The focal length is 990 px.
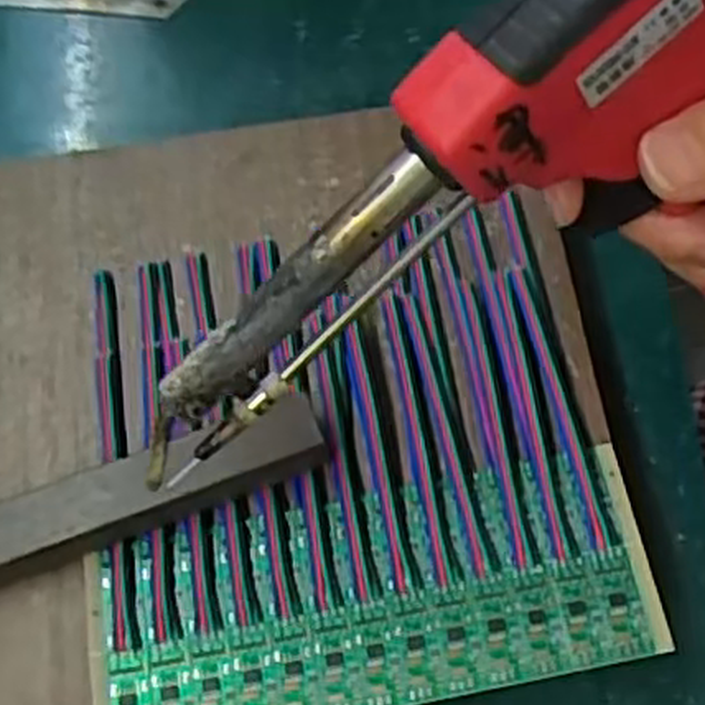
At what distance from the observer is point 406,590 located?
0.949 feet

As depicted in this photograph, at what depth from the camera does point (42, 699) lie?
28.7cm

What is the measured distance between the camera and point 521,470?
0.303 meters

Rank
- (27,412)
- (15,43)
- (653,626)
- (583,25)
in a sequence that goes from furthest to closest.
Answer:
(15,43) → (27,412) → (653,626) → (583,25)

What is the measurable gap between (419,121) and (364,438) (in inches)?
4.67

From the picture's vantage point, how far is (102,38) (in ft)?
1.443

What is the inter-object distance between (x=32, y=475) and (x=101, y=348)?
4.7cm

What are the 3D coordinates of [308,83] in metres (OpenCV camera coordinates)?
(-0.018, -0.112, 0.425)

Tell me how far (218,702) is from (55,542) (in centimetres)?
6.6

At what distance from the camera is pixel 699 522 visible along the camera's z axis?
1.061ft

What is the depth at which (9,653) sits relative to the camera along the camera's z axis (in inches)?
11.50

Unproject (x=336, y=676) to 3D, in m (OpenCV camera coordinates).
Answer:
(-0.005, 0.093, 0.279)

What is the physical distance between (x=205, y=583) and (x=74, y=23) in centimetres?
26.9

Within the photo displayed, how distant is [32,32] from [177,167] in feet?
0.439

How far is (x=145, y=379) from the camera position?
327mm

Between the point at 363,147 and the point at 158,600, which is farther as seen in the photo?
the point at 363,147

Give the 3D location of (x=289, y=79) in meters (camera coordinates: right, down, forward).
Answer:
(-0.026, -0.115, 0.430)

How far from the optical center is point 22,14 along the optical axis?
17.75 inches

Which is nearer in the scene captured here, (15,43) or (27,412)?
(27,412)

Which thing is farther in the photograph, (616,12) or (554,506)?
(554,506)

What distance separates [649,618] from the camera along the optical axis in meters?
0.278

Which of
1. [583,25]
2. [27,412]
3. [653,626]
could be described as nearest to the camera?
[583,25]
